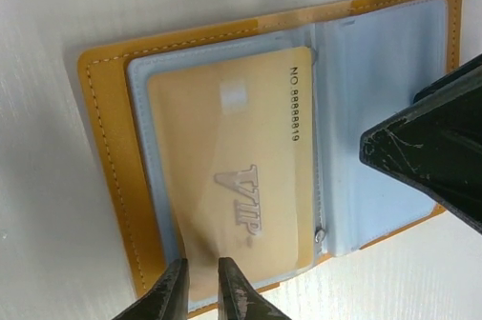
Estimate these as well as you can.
Along the tool axis, the card holder located at x=196, y=74 sits beyond the tool tip by 36 millimetres.
The gap from the gripper tips to the gold card located at x=232, y=105 is around 57 millimetres.
